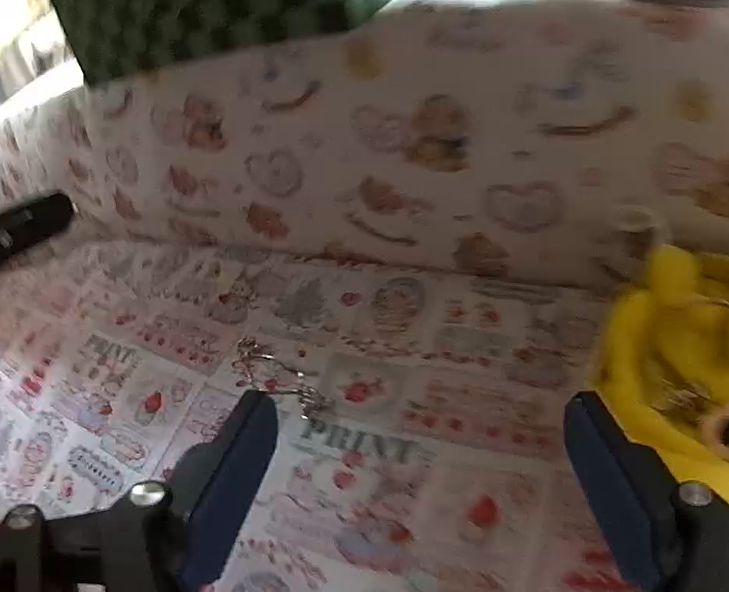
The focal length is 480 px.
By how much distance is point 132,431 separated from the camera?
227 millimetres

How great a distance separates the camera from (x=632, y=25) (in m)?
0.126

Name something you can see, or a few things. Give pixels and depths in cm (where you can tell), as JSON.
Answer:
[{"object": "ring", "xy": [728, 434]}, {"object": "chain", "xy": [285, 379]}, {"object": "cloth", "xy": [425, 526], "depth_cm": 16.5}]

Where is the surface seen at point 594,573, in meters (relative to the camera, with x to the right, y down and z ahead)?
(0.077, 0.100, 0.134)

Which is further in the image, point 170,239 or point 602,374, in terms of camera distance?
point 170,239

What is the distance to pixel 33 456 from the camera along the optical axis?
0.228 metres

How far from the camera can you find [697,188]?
159 millimetres

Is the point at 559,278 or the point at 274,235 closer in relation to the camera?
the point at 559,278

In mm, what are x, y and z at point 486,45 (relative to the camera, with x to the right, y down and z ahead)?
(43, -93, 156)

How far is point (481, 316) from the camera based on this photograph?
0.748 feet

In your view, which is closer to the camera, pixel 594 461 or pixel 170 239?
pixel 594 461

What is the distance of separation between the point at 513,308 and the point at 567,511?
105mm

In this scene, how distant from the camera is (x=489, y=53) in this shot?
6.24 inches

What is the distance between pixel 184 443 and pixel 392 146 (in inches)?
6.80

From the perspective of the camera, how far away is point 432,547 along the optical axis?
0.158 meters

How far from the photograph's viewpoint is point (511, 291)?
23.3 centimetres

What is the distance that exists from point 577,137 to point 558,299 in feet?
0.282

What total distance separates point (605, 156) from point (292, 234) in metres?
0.181
